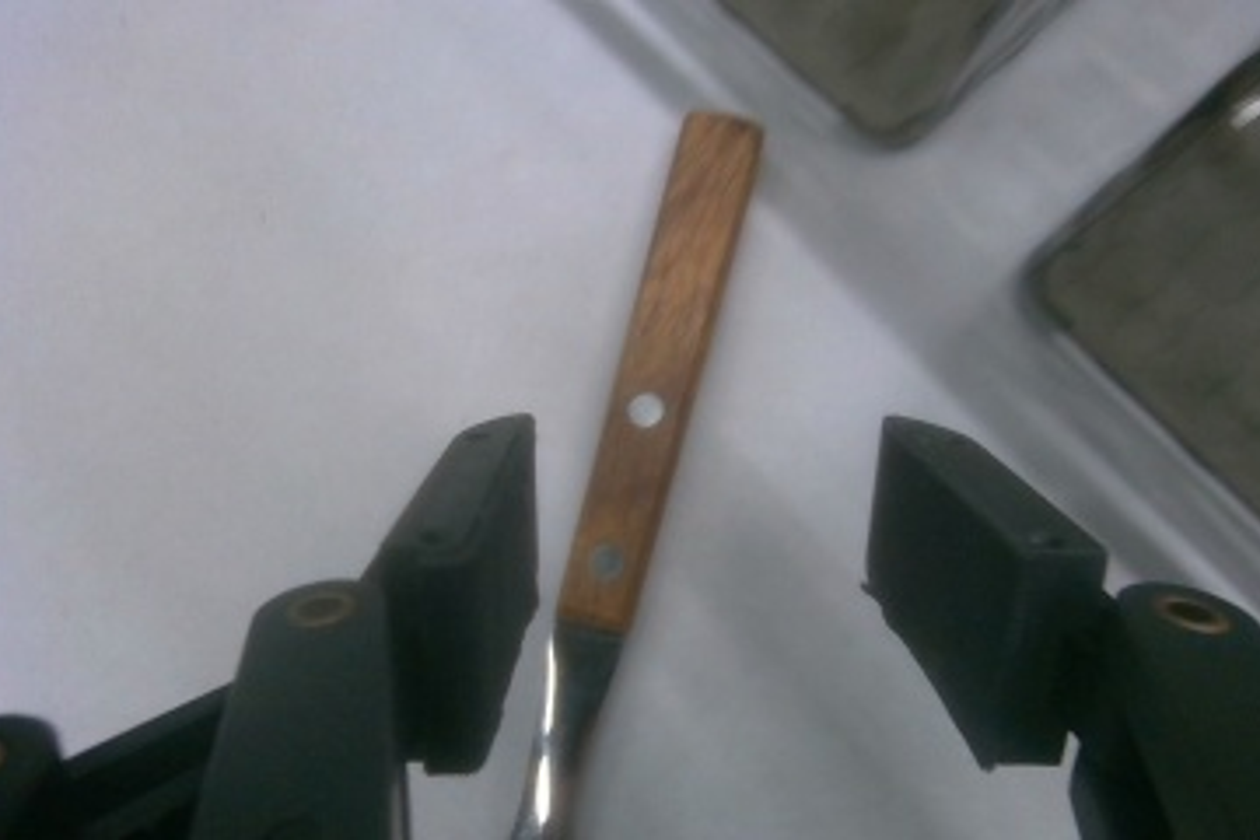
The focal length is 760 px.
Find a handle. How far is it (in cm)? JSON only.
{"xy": [715, 159], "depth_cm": 14.2}
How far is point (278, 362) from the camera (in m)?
0.150
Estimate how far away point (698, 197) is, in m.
0.141
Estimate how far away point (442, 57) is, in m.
0.161
